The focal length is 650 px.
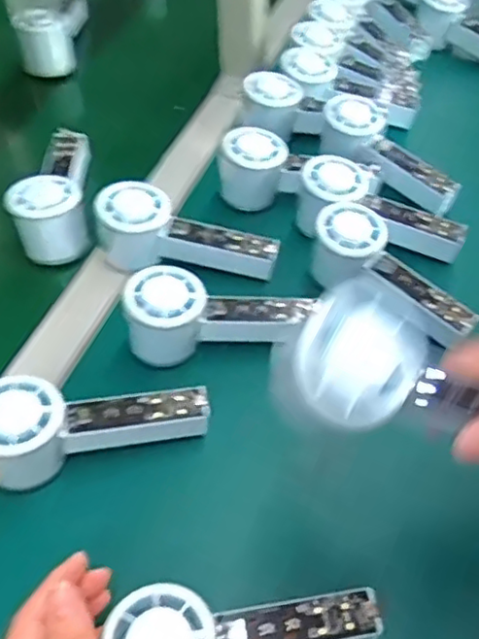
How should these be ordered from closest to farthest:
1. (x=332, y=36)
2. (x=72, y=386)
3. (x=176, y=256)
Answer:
1. (x=72, y=386)
2. (x=176, y=256)
3. (x=332, y=36)

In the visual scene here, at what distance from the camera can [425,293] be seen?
517 millimetres

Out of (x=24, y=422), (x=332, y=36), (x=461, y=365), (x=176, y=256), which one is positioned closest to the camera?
(x=461, y=365)

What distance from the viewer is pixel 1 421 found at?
1.372 ft

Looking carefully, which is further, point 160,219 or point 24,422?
point 160,219

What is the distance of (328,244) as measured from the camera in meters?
0.53

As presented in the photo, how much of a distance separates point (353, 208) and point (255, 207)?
0.12 meters

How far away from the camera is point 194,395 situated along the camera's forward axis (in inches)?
18.11

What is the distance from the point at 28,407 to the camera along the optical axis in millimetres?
426

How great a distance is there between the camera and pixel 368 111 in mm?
646

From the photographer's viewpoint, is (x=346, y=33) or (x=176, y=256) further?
(x=346, y=33)

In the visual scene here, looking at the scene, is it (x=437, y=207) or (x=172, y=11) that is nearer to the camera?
(x=437, y=207)

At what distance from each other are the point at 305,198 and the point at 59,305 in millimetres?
246

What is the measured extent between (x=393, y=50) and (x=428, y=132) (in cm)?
14.0

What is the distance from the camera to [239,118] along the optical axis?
662 millimetres

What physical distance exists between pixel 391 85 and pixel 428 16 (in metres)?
0.17

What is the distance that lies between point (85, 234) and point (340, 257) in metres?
0.23

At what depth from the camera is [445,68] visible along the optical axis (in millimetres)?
828

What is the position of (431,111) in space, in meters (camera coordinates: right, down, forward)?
(0.264, -0.285, 0.863)

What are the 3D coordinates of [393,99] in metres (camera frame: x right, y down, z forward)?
(0.171, -0.244, 0.701)

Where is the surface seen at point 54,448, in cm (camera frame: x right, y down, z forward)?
(-12.4, 8.7, 44.8)

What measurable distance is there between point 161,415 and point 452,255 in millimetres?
307

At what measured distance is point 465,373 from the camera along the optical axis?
320 millimetres
